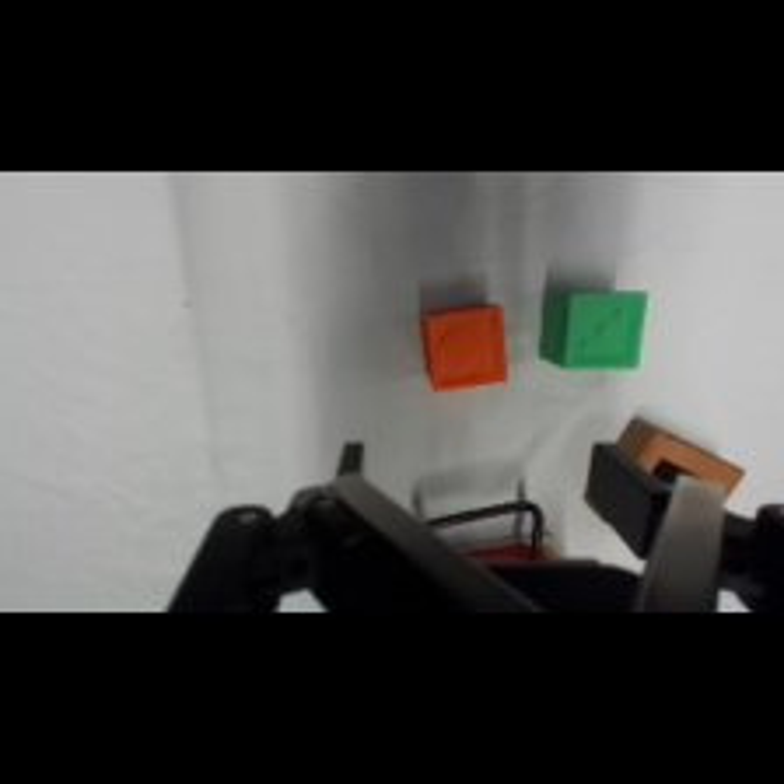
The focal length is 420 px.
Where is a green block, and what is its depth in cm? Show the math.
Pixel: (596, 327)
Edges: (591, 364), (595, 294)
Size in pixels = sqrt((595 - 591)^2 + (364 - 294)^2) = 70 px
Real size ≈ 4.9 cm
Depth = focal length * real size / size in pixels = 420 * 4.9 / 70 = 29.4 cm
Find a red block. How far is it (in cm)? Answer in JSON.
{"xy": [463, 344], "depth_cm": 30.5}
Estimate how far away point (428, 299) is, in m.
0.342
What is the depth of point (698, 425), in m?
0.372
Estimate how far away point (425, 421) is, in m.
0.366
